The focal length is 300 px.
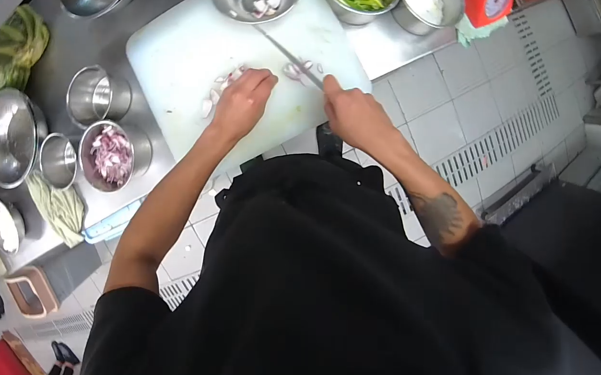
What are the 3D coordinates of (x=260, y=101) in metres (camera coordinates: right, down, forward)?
(-0.061, -0.132, 0.441)

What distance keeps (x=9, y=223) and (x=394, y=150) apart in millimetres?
927

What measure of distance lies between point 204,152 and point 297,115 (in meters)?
0.181

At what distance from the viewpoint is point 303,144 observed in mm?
1383

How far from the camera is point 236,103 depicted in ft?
1.359

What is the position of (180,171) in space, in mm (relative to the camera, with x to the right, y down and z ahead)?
(-171, -23, 401)

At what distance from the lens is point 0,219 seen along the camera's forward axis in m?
0.514

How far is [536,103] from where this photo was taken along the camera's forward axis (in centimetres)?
137.8

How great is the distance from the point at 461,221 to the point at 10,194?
1102 mm

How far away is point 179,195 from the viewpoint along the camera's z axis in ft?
1.276

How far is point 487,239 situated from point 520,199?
1415 millimetres

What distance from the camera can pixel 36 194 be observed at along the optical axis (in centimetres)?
52.6

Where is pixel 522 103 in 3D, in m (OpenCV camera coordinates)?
(1.362, -0.466, 1.362)

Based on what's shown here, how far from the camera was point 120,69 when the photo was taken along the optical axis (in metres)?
0.511

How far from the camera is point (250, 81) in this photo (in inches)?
16.68

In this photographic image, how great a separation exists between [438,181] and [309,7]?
38.3 cm

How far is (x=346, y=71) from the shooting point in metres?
0.514
